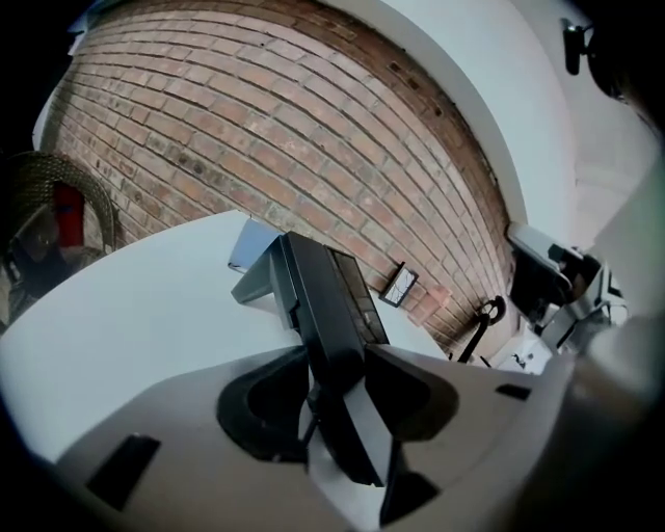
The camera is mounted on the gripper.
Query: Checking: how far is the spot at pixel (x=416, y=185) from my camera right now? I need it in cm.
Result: Around 42.0 cm.
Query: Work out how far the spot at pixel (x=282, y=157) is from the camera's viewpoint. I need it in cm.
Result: About 33.7 cm.
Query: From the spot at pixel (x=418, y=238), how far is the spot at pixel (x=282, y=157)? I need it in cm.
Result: I get 48.4 cm.
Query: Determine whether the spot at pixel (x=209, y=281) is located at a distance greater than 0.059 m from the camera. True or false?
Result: True.
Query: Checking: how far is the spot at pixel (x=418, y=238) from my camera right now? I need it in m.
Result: Estimated at 0.497 m.
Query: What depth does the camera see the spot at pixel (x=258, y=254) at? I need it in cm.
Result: 24.0 cm or so.
